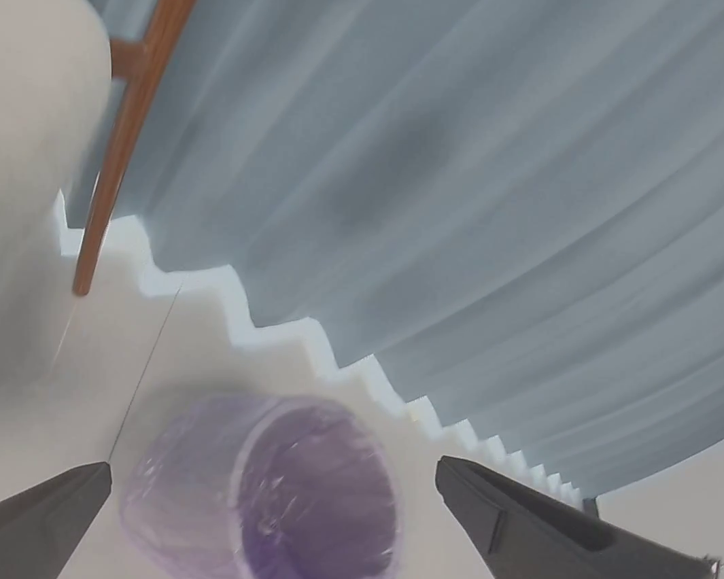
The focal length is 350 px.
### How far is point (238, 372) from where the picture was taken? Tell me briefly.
Approximately 58.9 centimeters.

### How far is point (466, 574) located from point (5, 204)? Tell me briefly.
approx 109.3 centimeters

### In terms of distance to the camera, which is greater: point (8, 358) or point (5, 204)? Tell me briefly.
Point (8, 358), it's more distant.

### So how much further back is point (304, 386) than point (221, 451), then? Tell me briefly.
Estimated 42.1 centimeters.

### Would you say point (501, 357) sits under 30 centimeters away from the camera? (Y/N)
N

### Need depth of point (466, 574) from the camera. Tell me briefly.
Its depth is about 76.2 centimeters.

